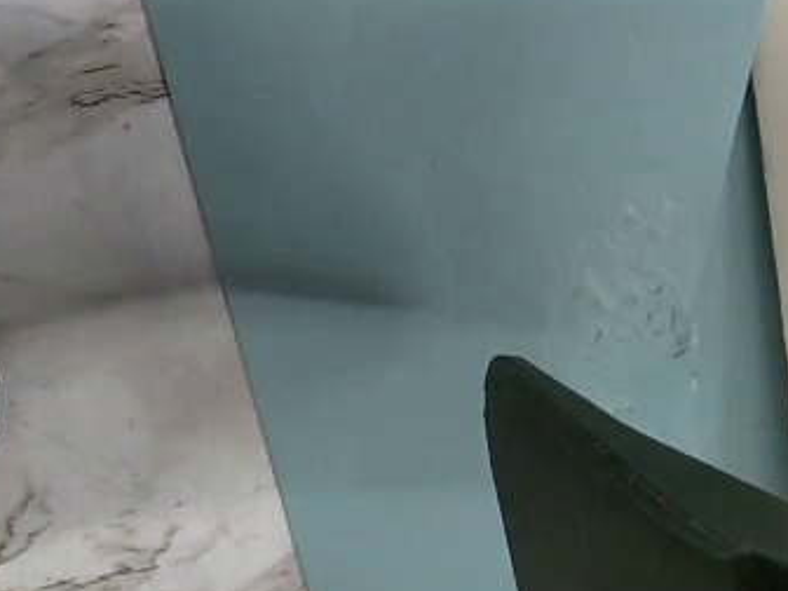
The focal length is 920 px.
In this wrist-cam shot, is the envelope at (460, 38) right of the fingers? Yep.
In the direction the fingers point, how far is the envelope at (460, 38) ahead of the jaws? Still 0.044 meters.
